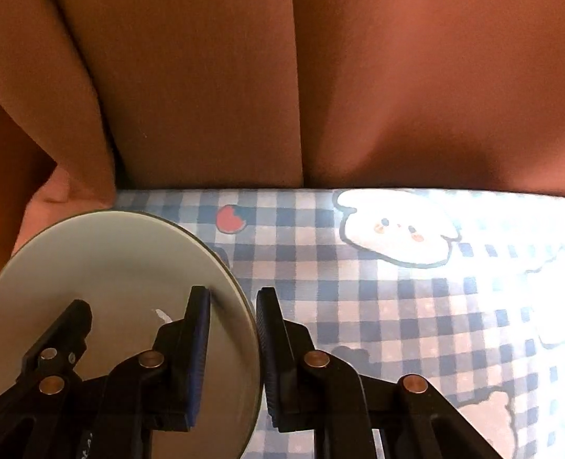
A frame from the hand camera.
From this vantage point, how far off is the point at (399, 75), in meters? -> 0.154 m
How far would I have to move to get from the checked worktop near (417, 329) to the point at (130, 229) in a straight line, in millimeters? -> 182 mm
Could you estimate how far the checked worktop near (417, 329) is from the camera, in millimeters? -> 195 mm
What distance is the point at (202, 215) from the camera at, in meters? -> 0.228 m
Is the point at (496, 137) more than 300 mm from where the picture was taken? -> no
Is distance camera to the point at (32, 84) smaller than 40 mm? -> no
